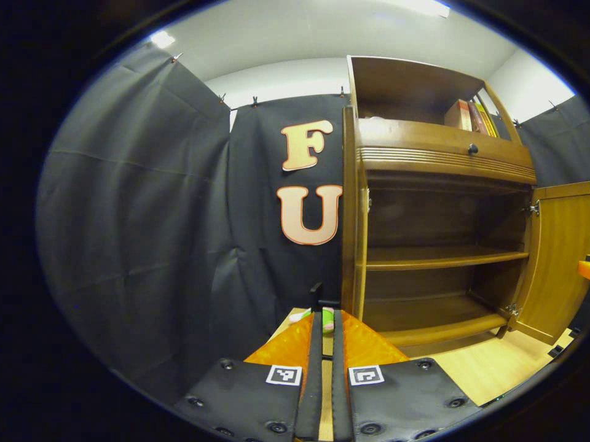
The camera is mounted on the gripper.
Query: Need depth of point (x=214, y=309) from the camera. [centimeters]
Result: 79.1
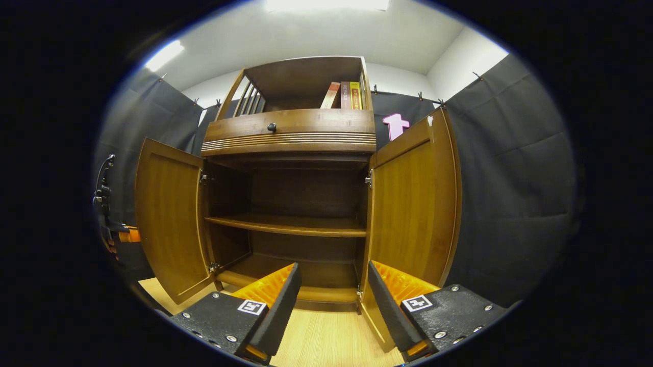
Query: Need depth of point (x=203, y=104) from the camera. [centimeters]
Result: 100.7
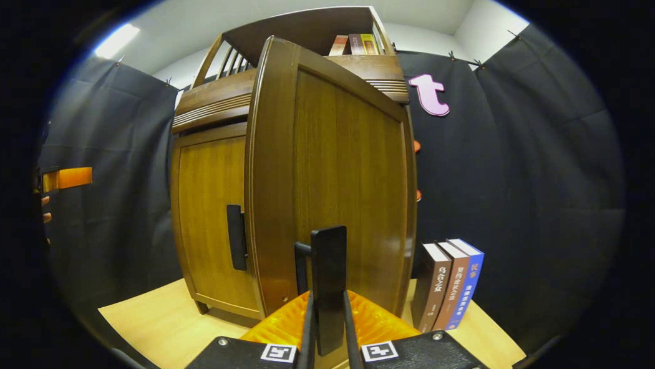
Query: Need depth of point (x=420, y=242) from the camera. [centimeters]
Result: 82.6
